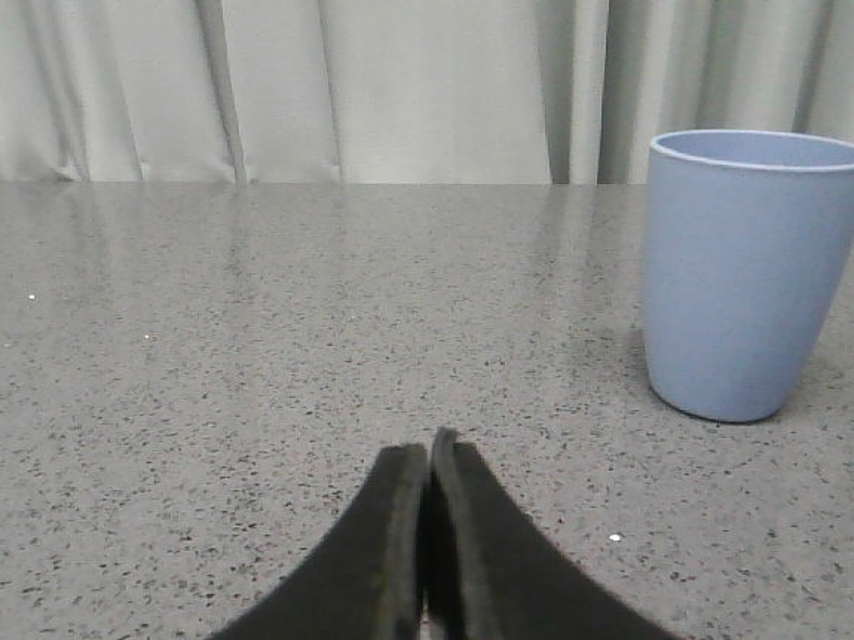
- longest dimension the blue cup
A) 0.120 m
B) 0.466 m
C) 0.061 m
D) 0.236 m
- A)
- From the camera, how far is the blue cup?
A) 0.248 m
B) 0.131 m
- A)
